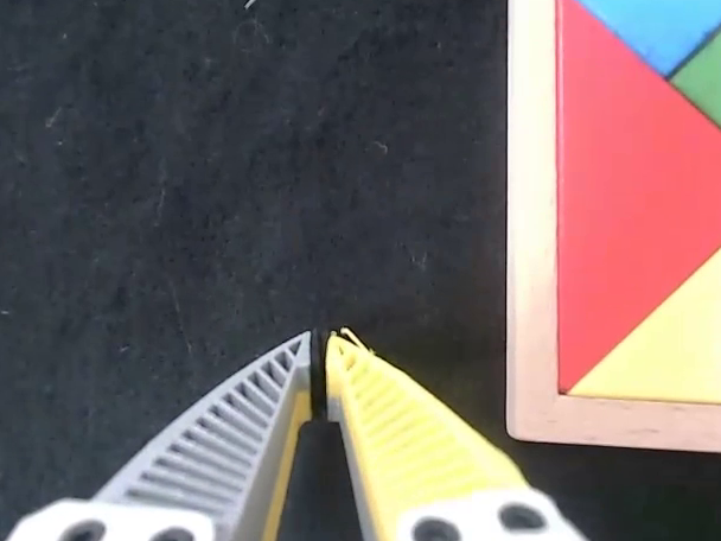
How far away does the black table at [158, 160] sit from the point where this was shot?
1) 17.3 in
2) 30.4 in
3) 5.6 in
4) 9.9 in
3)
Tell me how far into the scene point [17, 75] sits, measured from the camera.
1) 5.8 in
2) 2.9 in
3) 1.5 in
1)
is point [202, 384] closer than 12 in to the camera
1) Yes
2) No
1)
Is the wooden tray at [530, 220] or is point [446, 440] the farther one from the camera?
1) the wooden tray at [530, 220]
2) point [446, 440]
1)
